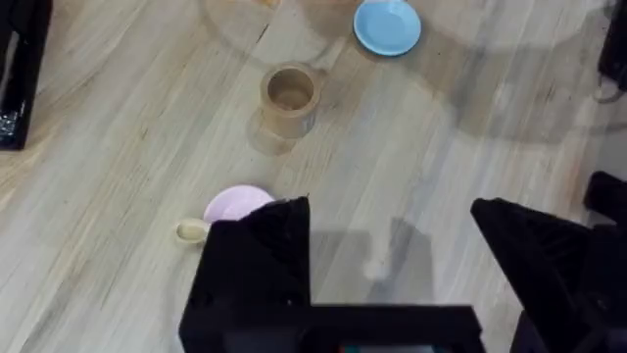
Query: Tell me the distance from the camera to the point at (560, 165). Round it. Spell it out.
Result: Sixteen inches.
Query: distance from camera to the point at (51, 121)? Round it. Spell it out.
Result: Fifteen inches.
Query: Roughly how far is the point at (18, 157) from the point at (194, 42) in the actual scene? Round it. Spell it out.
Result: Nine inches.
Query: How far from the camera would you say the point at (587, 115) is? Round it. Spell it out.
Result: Sixteen inches.
